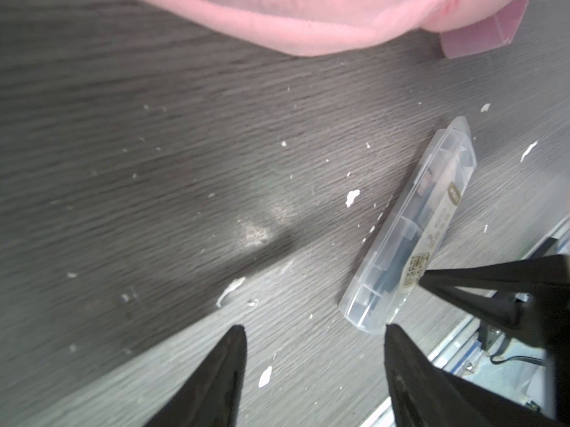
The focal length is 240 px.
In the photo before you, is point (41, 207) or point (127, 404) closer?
point (41, 207)

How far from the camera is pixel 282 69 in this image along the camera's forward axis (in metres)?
0.09

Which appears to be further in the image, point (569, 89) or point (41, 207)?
point (569, 89)

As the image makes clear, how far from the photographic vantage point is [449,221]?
15.0 centimetres

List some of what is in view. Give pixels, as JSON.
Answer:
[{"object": "clear case", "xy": [412, 237]}]

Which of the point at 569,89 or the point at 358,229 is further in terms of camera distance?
the point at 569,89

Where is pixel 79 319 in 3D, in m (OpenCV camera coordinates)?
(-0.068, 0.033, 0.089)

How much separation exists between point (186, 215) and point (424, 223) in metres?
0.13

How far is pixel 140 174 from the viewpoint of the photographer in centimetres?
8.4

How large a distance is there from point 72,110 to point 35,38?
1.6cm

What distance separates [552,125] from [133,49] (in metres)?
0.36

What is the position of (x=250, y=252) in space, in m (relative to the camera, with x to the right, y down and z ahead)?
(-0.014, 0.016, 0.110)

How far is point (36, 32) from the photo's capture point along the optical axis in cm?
6.6

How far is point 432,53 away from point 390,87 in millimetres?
36

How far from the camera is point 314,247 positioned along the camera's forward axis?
125 mm

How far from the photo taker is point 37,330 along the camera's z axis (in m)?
0.09

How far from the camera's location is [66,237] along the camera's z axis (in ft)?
0.27

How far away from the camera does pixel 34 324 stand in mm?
84
